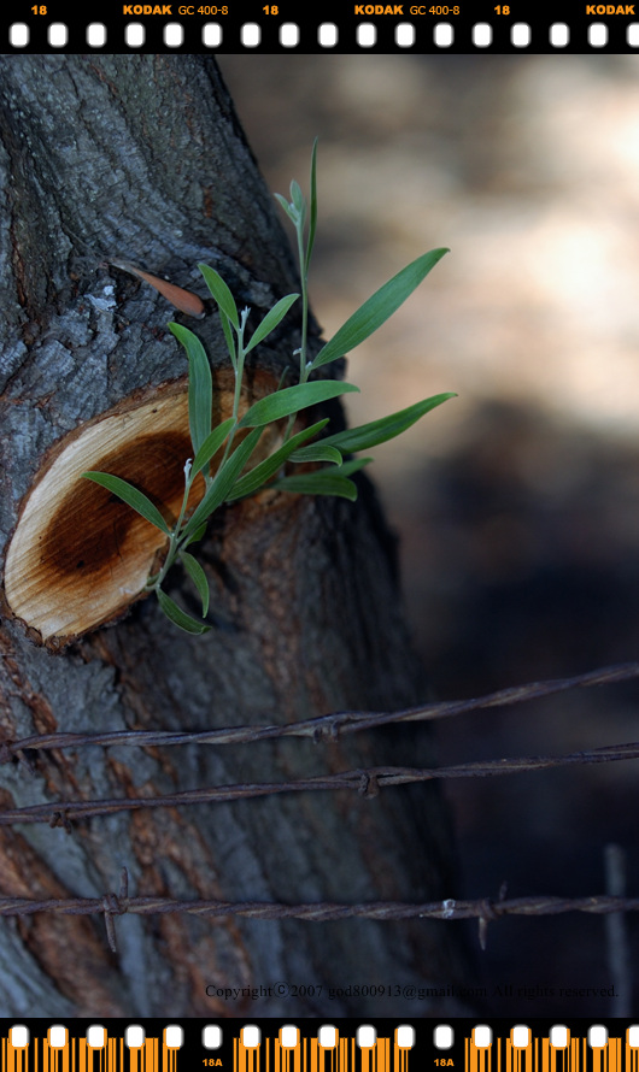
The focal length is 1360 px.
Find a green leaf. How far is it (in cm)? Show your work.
Pixel: (377, 308)
Endpoints: (312, 367), (447, 249)
Size in pixels = √((447 − 312)² + (367 − 249)²) = 179 px
True size ≈ 6.2 cm
Distance from the camera = focal length × true size ÷ size in pixels = 1360 × 6.2 ÷ 179 = 47.1 cm
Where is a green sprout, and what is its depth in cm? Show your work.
Pixel: (270, 410)
Endpoints: (158, 601), (433, 251)
Size in pixels = √((433 − 158)² + (601 − 251)²) = 445 px
True size ≈ 15.7 cm
Distance from the camera = focal length × true size ÷ size in pixels = 1360 × 15.7 ÷ 445 = 48.0 cm
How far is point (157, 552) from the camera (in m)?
0.516
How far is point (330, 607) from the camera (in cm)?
61.0
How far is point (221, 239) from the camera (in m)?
0.532
